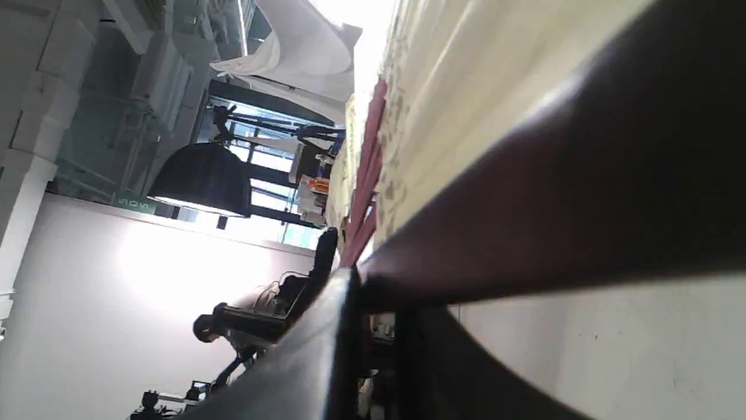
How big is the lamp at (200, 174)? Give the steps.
Actual span ≈ 60.0 cm
Edge pixels: (162, 167), (250, 185)
Span in pixels = √((250 − 162)² + (185 − 167)²) = 90 px
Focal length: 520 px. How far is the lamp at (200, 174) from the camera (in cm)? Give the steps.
Distance from the camera = focal length × actual span / span in pixels = 520 × 60.0 / 90 = 346.7 cm
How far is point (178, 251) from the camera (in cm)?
377.2
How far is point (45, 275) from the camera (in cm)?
354.8
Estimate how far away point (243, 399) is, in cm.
6.4
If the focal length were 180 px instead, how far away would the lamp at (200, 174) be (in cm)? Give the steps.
Distance from the camera = focal length × actual span / span in pixels = 180 × 60.0 / 90 = 120.0 cm
